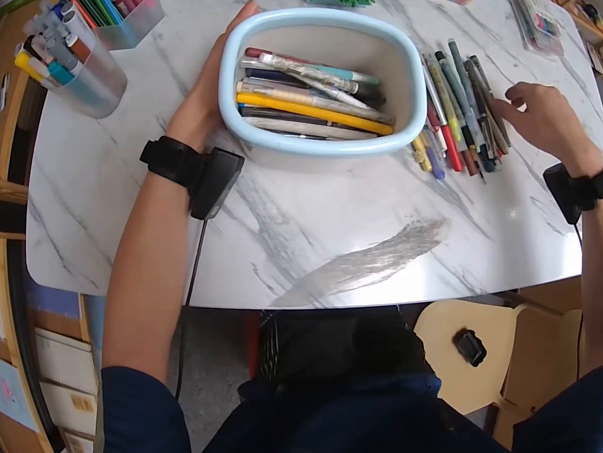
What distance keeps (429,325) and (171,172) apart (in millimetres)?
611

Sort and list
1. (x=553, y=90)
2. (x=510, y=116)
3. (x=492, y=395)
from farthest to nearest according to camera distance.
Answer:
1. (x=492, y=395)
2. (x=510, y=116)
3. (x=553, y=90)

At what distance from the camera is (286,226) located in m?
0.328

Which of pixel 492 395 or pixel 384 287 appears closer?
pixel 384 287

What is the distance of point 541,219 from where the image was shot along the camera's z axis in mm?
357

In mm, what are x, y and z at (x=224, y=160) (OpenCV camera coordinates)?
(-72, -60, 283)

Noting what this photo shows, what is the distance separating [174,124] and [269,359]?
0.362m

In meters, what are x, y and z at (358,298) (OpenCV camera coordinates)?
(0.061, 0.079, 0.333)

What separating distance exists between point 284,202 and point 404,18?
31.1 centimetres

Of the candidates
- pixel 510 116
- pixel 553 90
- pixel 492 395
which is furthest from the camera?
pixel 492 395

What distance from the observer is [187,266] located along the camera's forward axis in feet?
1.000

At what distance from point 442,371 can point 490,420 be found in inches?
36.50

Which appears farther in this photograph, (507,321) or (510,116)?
(507,321)

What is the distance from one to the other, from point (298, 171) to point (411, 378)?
0.340 metres

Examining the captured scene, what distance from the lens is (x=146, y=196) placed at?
259mm

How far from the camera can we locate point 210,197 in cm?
28.9

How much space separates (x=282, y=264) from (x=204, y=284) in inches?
3.40

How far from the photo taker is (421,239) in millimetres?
342

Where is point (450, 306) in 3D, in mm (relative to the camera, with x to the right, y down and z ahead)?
(332, 187, 640)

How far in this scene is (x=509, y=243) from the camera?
1.160 ft

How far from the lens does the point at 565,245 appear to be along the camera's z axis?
1.184 ft

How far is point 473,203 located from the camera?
0.351 m
